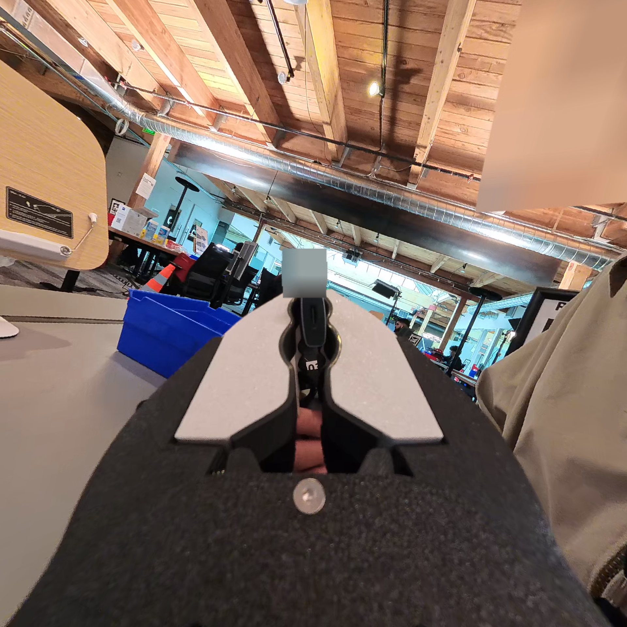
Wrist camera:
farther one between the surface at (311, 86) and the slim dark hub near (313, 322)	The surface at (311, 86)
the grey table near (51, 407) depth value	26 cm
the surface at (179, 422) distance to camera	7 cm
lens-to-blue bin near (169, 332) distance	40 cm
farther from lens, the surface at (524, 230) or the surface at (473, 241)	The surface at (473, 241)
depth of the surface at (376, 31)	246 cm
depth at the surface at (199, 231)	423 cm
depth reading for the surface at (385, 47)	247 cm
